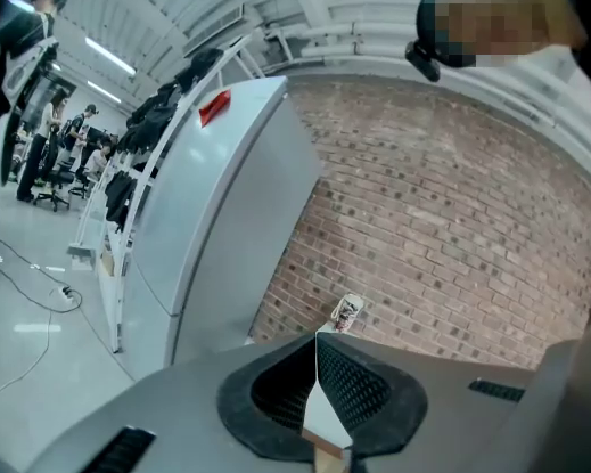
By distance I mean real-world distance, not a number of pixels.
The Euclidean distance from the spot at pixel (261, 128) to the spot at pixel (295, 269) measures 69.6 centimeters.
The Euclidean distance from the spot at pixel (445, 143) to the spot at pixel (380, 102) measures 52.5 centimeters.
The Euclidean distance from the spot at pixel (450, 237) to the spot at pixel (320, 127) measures 105.4 centimeters.
